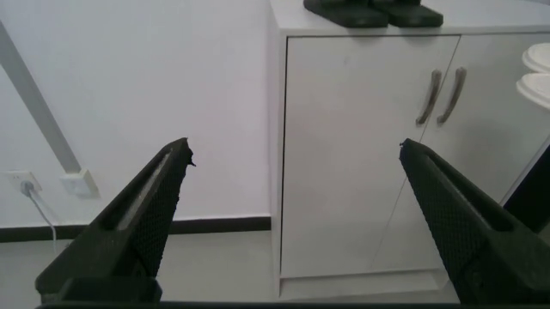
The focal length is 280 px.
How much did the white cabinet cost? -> I can't tell the cabinet's price from a photo.
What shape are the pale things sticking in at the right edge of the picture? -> They look rounded, like flat discs seen at an angle.
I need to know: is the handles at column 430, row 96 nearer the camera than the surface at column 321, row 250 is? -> Yes.
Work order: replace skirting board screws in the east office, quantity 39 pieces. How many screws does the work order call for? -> It calls for 39 pieces.
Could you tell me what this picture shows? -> A white two-door cabinet stands against a pale wall above a light floor, with a wall outlet and a plugged-in cord at the left and dark gripper fingers in the foreground.
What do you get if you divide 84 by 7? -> 84 divided by 7 is 12.
